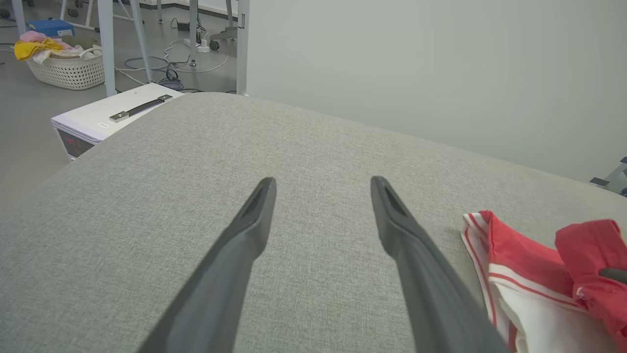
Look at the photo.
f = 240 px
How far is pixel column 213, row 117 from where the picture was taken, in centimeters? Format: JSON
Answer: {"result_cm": 38.3}
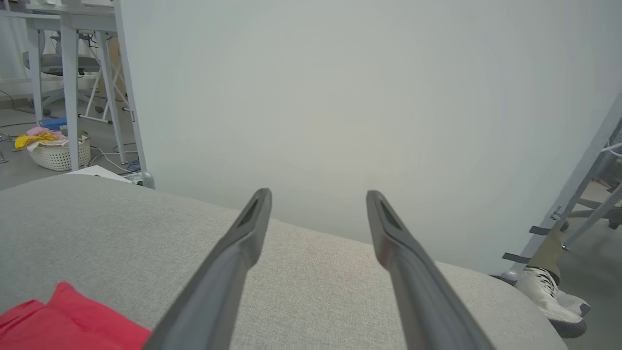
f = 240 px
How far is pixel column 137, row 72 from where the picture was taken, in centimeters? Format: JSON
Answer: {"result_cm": 69.4}
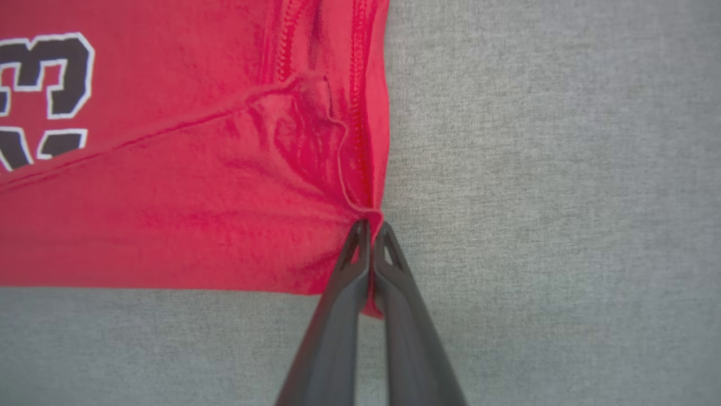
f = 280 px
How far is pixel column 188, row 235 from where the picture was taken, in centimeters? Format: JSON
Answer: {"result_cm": 12.9}
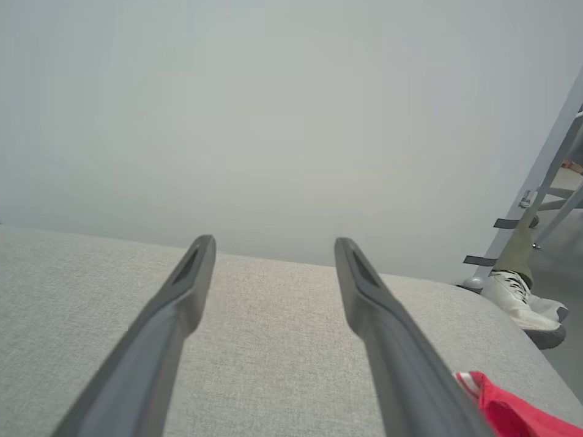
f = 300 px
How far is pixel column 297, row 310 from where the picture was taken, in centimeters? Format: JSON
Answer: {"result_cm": 34.9}
